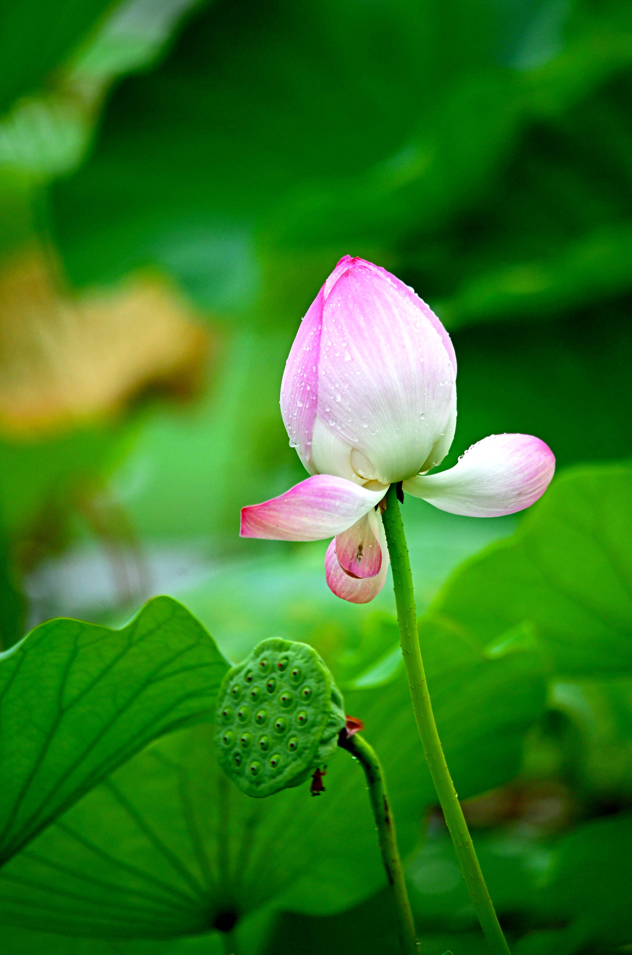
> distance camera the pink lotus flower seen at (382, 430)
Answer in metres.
Somewhere near 0.676 metres.
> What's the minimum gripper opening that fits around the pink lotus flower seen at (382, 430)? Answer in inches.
Around 7.1 inches, I'd say.
